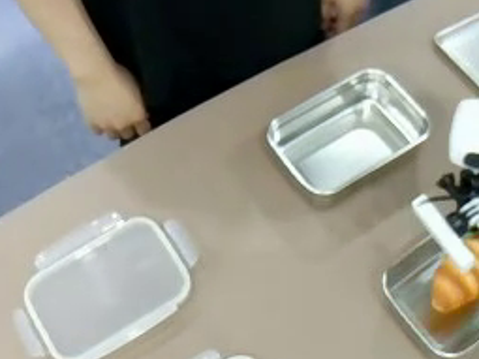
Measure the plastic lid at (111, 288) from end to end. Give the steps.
Physical size ≈ 19.3 cm
Opposite edges: (37, 333), (176, 250)
Size in pixels = √((176 - 37)² + (333 - 250)²) = 162 px
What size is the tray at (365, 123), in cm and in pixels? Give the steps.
Physical size ≈ 18.1 cm
Opposite edges: (287, 168), (407, 94)
Size in pixels = √((407 - 287)² + (168 - 94)²) = 141 px
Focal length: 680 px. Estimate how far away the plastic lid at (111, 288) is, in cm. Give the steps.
Depth = focal length · physical size / size in pixels = 680 · 19.3 / 162 = 81.0 cm
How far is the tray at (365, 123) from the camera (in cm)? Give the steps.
Depth = focal length · physical size / size in pixels = 680 · 18.1 / 141 = 87.3 cm
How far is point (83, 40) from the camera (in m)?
0.772
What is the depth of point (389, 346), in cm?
76.6
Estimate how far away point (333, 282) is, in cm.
79.5
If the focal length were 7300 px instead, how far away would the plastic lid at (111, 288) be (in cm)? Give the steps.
Depth = focal length · physical size / size in pixels = 7300 · 19.3 / 162 = 869.7 cm
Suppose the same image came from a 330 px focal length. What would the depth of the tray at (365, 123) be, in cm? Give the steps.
Depth = focal length · physical size / size in pixels = 330 · 18.1 / 141 = 42.4 cm
